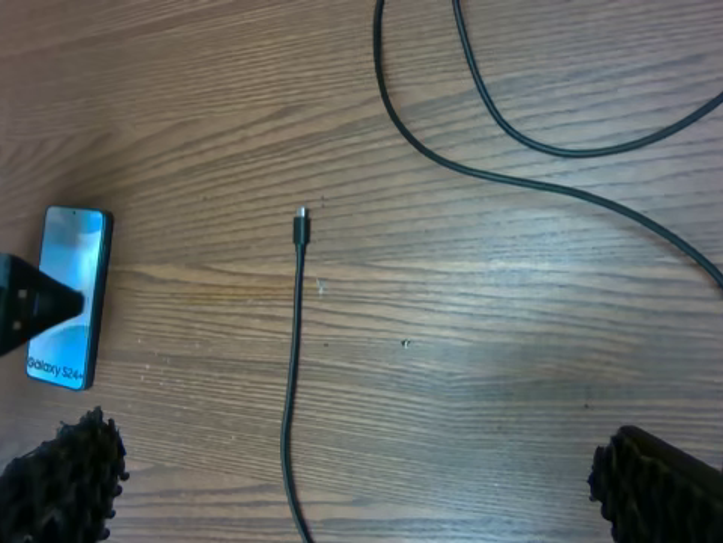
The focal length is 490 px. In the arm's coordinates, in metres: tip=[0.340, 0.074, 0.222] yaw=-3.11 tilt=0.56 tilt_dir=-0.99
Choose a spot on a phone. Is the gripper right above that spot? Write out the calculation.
Phone: at (77, 234)
Where the gripper would land: (486, 339)
Offset right in the image ≈ -0.347 m
Offset up in the image ≈ 0.079 m
Image right, in the arm's axes = (cos(yaw), sin(yaw)) = (cos(-3.11), sin(-3.11)) = (-1.000, -0.032)
Image up, in the arm's axes = (-sin(yaw), cos(yaw)) = (0.032, -1.000)
Move = offset right × image right + offset up × image up = -0.347 × (-1.000, -0.032) + 0.079 × (0.032, -1.000) = (0.350, -0.068) m
Target = tip + move = (0.340, 0.074) + (0.350, -0.068) = (0.690, 0.006) m
Length of the move = √(0.350² + (-0.068)²) = 0.357 m
Lined up (within 0.02 m)? 0.357 ≥ 0.02, so no
